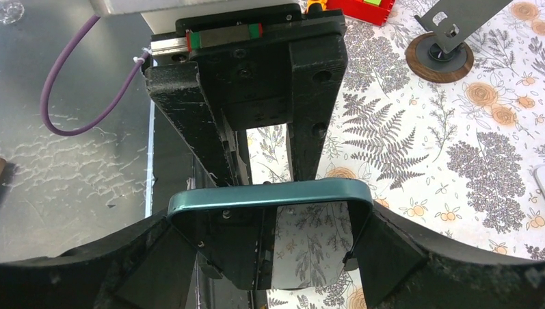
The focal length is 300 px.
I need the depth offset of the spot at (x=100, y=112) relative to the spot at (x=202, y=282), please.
Around 12.9 cm
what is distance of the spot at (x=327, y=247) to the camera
Around 13.3 cm
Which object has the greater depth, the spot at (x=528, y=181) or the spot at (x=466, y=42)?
The spot at (x=466, y=42)
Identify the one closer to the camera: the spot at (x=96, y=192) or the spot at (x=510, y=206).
The spot at (x=510, y=206)
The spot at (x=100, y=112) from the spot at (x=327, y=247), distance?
Around 47.0 cm
